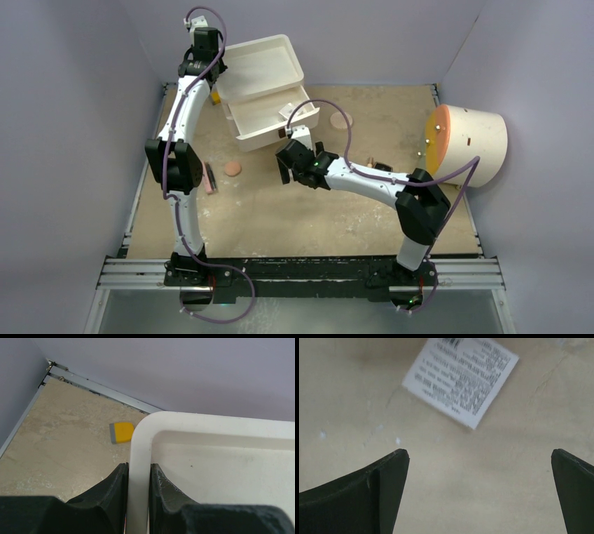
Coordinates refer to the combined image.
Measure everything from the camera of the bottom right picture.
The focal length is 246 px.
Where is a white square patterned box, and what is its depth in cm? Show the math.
Position in the image: (461, 369)
Endpoints: (423, 346), (497, 393)
Size in pixels = sqrt((497 - 423)**2 + (393 - 346)**2) = 88 px
True size ~ 8.2 cm
Distance = focal length * true size / size in pixels = 246 * 8.2 / 88 = 22.9 cm
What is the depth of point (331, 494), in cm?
7.9
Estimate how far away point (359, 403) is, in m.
0.23
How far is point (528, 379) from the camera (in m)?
0.24
